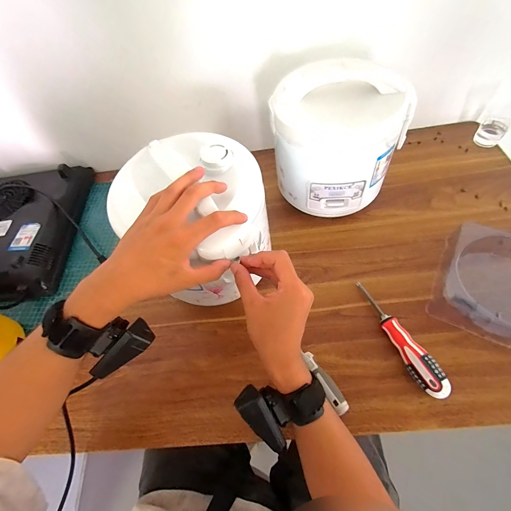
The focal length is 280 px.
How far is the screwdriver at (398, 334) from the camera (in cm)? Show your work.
Edges: (357, 282), (445, 399)
Actual size parallel to the image plane ≈ 21.6 cm
Size in pixels = √((445 - 357)² + (399 - 282)²) = 146 px
Distance = focal length × actual size / size in pixels = 280 × 21.6 / 146 = 41.4 cm
